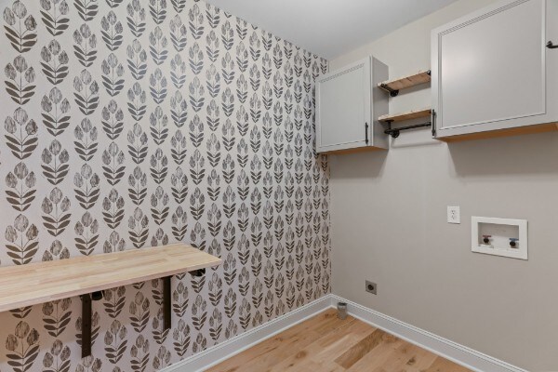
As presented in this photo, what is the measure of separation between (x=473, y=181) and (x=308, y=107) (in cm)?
152

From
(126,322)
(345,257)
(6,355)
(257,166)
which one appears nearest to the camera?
(6,355)

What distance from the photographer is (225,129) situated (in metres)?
2.07

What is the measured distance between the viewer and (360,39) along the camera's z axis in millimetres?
2455

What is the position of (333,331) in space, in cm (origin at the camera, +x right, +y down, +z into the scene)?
(47, 126, 237)

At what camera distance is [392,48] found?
2.33 meters

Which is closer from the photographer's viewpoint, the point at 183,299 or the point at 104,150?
the point at 104,150

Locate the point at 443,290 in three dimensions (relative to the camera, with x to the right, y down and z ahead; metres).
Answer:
(1.23, 0.79, 2.05)

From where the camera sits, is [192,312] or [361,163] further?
[361,163]

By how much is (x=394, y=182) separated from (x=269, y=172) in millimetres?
1076

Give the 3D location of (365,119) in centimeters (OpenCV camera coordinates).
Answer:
(72, -55, 225)

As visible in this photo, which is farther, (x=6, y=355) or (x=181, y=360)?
(x=181, y=360)

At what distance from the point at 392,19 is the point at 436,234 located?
1712 millimetres

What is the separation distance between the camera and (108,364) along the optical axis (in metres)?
1.55

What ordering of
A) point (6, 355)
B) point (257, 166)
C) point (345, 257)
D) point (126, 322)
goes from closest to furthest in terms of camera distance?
point (6, 355) → point (126, 322) → point (257, 166) → point (345, 257)

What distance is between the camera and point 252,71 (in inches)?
88.3

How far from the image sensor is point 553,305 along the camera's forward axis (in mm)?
1605

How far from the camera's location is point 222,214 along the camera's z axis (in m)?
2.04

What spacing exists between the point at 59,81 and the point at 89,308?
119cm

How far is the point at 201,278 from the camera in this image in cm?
193

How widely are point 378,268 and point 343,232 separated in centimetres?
47

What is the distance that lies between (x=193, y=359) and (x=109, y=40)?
81.9 inches

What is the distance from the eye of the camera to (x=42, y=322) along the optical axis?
1.38m
